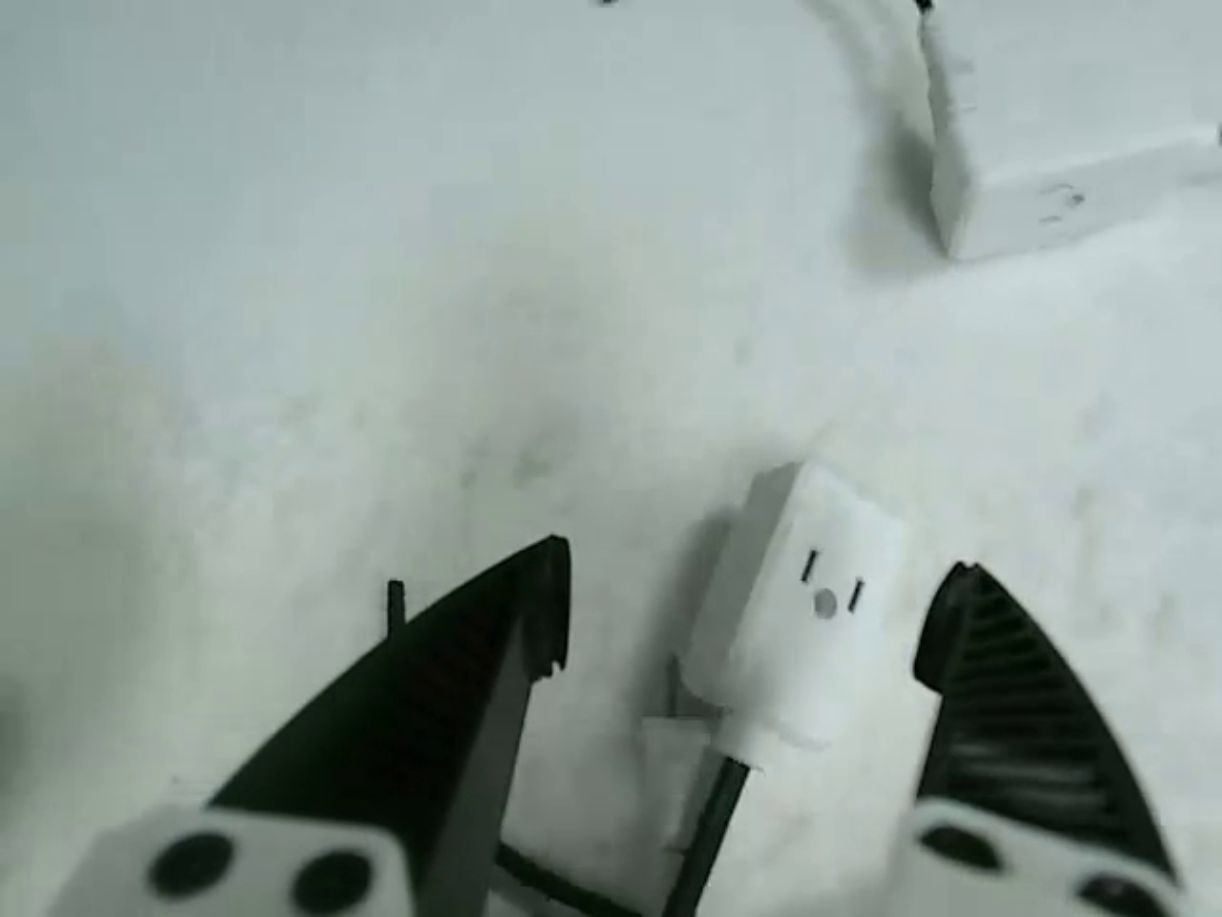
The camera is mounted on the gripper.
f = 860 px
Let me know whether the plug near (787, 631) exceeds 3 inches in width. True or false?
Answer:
False
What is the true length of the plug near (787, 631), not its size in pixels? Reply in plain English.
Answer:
Looks like 2.3 inches.
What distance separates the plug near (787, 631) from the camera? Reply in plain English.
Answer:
6.7 inches.
